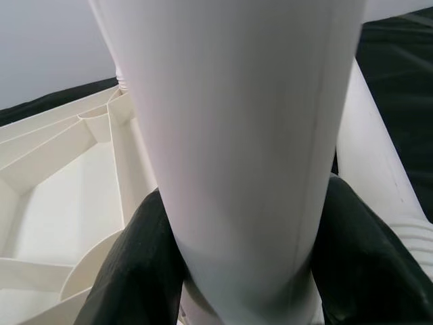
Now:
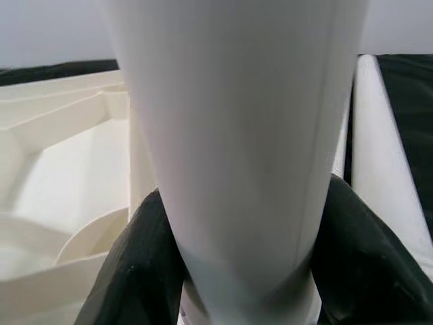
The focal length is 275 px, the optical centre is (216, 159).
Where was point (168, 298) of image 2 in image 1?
on the gripper
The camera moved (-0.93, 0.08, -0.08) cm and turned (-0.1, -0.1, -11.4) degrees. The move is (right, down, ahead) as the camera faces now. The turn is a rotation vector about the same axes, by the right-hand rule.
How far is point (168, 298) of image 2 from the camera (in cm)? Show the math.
Same point in image 1: it moves with the camera, so can't triangulate
Depth by eye ≈ 5.9 cm
